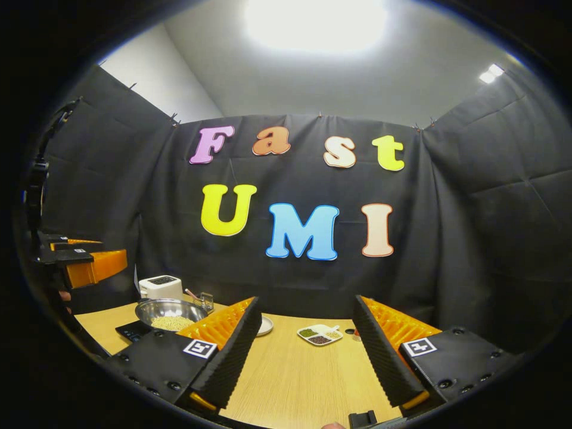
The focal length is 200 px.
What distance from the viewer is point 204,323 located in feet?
0.305

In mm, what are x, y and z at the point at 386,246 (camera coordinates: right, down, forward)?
(513, 190, 873)

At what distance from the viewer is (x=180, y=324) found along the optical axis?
0.489 metres

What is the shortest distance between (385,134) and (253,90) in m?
1.881

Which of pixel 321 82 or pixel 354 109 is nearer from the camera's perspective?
pixel 321 82

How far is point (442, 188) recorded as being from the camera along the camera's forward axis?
79.1cm

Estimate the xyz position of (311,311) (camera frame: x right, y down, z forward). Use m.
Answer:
(0.120, 0.562, 0.852)

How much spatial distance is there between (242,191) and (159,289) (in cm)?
71.8

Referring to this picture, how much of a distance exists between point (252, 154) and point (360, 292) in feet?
3.550

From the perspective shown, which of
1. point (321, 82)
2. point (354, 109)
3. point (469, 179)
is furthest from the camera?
point (354, 109)

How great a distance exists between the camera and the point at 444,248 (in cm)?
68.8

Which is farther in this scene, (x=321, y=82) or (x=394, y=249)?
(x=321, y=82)

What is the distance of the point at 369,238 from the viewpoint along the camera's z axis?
89.9 centimetres

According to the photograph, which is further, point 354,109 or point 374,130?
point 354,109

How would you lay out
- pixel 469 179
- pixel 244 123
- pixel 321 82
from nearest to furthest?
pixel 469 179
pixel 244 123
pixel 321 82

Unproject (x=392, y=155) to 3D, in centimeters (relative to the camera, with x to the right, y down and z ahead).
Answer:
(64.8, -42.0, 99.7)

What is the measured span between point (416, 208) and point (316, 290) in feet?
2.411

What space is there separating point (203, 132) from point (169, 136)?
1.068ft

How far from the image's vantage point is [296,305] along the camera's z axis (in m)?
0.873

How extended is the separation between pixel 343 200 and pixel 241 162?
0.653 meters

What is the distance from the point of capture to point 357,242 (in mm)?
906

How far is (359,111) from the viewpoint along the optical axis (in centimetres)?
206.8

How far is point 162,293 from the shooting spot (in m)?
0.634
